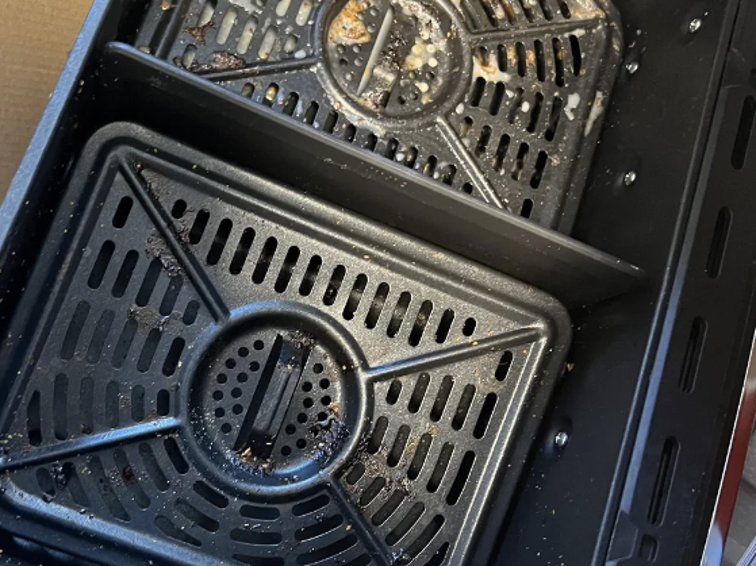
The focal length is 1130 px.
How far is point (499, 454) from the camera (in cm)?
42.7
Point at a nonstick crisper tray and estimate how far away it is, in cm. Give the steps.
Pixel: (261, 392)
Endpoints: (14, 319), (517, 469)
Size in pixels = √((517 - 14)² + (469 - 319)²) = 525 px
Real size ≈ 19.5 cm
Depth = focal length · real size / size in pixels = 1130 · 19.5 / 525 = 42.0 cm
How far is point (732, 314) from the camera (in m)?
0.39
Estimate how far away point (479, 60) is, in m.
0.46
